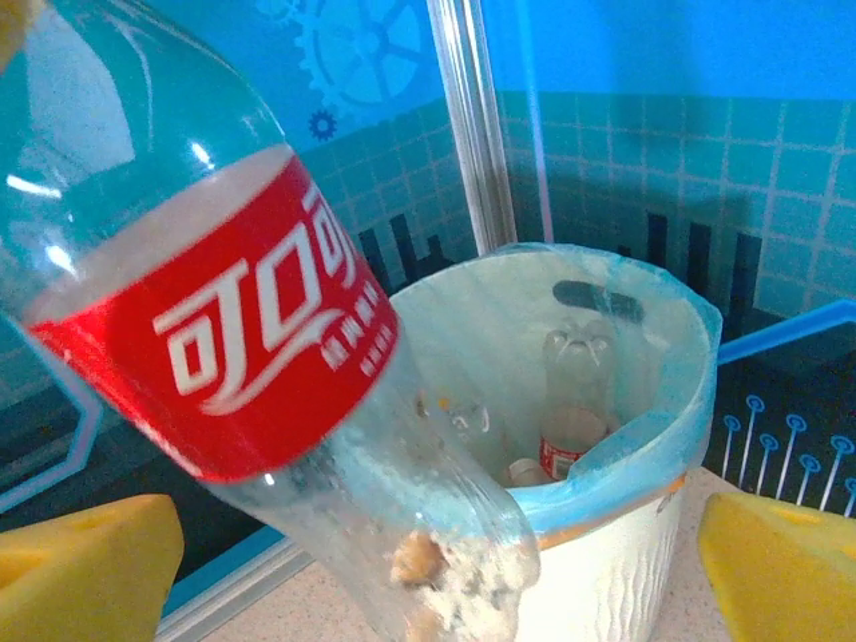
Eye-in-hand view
To put the red label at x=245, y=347 where the bin at x=479, y=317 is, should it go right or left in the photo?
a) right b) left
a) right
If the bin at x=479, y=317 is the reference, is the red label farther from the camera or closer?
a) closer b) farther
a) closer
